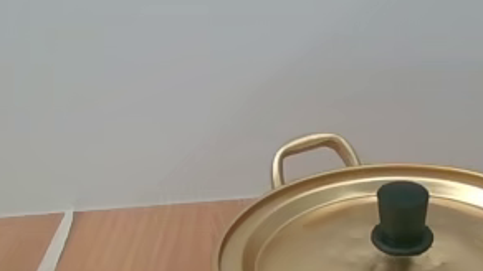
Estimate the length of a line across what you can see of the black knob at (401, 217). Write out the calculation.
Actual span ≈ 3.3 cm
Opposite edges: (401, 180), (401, 256)
Span in the image = 256 − 180 = 76 px
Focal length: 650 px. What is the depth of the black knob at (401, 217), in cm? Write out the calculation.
Distance = focal length × actual span ÷ span in the image = 650 × 3.3 ÷ 76 = 28.2 cm
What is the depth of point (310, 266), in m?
0.28
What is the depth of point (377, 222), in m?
0.31
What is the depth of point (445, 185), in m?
0.35
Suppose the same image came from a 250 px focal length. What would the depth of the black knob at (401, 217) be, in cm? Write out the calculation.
Distance = focal length × actual span ÷ span in the image = 250 × 3.3 ÷ 76 = 10.9 cm
